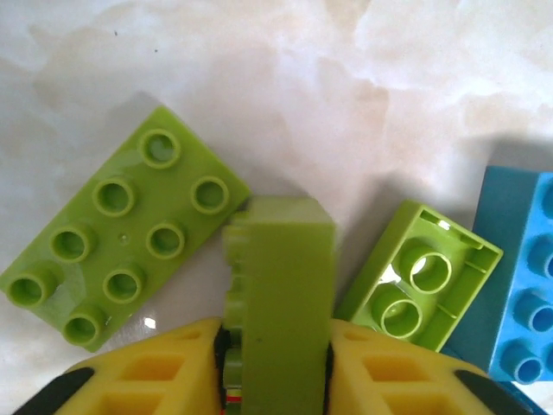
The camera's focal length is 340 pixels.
Checking the lime green lego located at x=281, y=277 against the upturned lime lego located at x=419, y=281, the one with less depth is the lime green lego.
The vector from the light blue lego located at x=523, y=285 to the flat lime lego located at x=121, y=229 has a length of one hundred twelve millimetres.
The light blue lego located at x=523, y=285 sits ninety-six millimetres from the camera.
Between the spot at x=351, y=377 and the flat lime lego located at x=121, y=229, the one that lies farther from the camera is the flat lime lego located at x=121, y=229.
